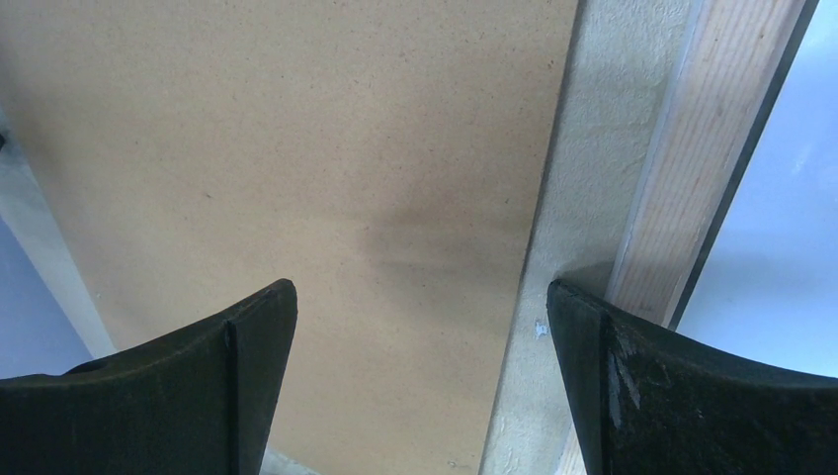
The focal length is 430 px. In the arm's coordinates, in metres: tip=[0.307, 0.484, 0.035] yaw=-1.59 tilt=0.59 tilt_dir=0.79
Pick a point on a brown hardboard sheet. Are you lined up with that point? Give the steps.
Brown hardboard sheet: at (300, 141)
Where the gripper would land: (446, 260)
Offset right in the image ≈ -0.062 m
Offset up in the image ≈ 0.040 m
Image right, in the arm's axes = (cos(yaw), sin(yaw)) = (cos(-1.59), sin(-1.59)) = (-0.019, -1.000)
Image up, in the arm's axes = (-sin(yaw), cos(yaw)) = (1.000, -0.019)
Move = offset right × image right + offset up × image up = -0.062 × (-0.019, -1.000) + 0.040 × (1.000, -0.019) = (0.041, 0.061) m
Target = tip + move = (0.307, 0.484) + (0.041, 0.061) = (0.348, 0.545) m
Length of the move = √(0.041² + 0.061²) = 0.073 m
Lined up (within 0.02 m)? 0.073 ≥ 0.02, so no
